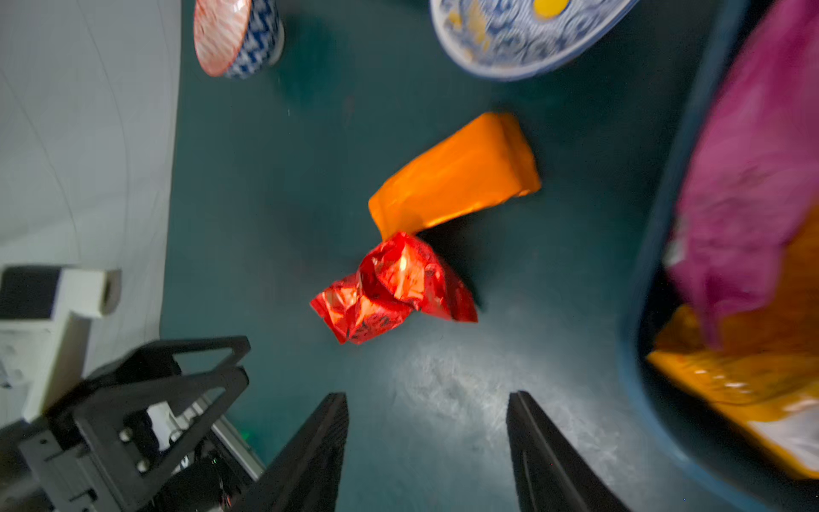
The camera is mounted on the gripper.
Input: What's the remaining forward stroke to the magenta bag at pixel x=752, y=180, in mm?
Output: 27 mm
Input: how far is the magenta bag off the gripper centerline, left or right, in mm?
Output: right by 105 mm
Input: Distance the end effector must still advance to draw level with the blue-patterned bowl at pixel x=510, y=39, in mm?
Output: 153 mm
Input: How far is the blue-patterned bowl at pixel x=510, y=39 displaced sideways from the gripper fingers, in mm?
Output: right by 59 mm
